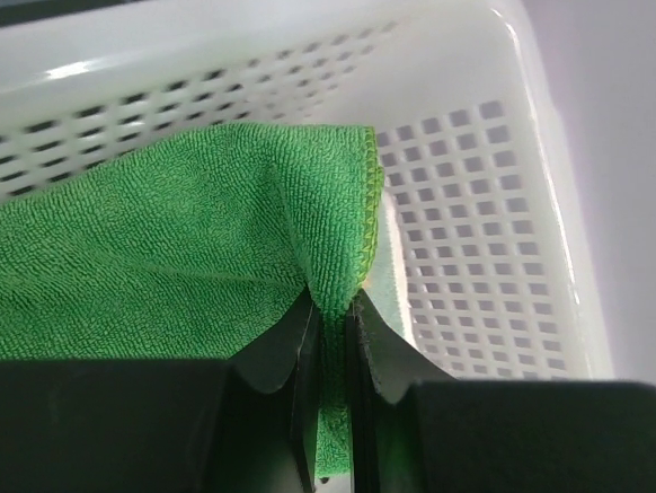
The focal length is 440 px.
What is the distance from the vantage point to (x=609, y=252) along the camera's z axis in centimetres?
18.4

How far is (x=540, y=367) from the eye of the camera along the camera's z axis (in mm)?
216

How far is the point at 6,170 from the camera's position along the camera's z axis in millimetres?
110

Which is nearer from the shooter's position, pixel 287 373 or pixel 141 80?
pixel 287 373

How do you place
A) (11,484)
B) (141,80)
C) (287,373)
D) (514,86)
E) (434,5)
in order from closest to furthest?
1. (11,484)
2. (287,373)
3. (141,80)
4. (434,5)
5. (514,86)

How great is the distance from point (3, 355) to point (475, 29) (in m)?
0.190

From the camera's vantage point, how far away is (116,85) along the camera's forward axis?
96 mm

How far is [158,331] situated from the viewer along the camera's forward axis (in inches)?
6.19

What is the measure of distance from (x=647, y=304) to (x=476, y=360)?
0.292ft

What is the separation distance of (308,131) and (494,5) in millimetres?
79

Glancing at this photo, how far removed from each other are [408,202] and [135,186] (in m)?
0.128

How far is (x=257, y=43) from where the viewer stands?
11.1cm

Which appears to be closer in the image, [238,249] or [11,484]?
[11,484]

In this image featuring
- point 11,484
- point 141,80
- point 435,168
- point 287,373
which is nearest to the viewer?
point 11,484

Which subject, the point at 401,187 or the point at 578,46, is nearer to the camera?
the point at 578,46

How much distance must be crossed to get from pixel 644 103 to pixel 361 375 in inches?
5.66

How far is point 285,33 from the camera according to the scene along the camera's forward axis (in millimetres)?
113

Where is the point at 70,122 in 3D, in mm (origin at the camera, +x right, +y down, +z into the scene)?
(-59, -28, 101)

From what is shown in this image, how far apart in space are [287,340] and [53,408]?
0.064m

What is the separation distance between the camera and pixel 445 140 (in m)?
0.192

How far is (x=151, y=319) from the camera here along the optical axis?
0.156m

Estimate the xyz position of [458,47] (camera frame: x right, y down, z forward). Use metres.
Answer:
(0.048, -0.074, 0.161)

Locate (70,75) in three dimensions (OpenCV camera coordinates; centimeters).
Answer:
(-5.1, -3.4, 8.8)
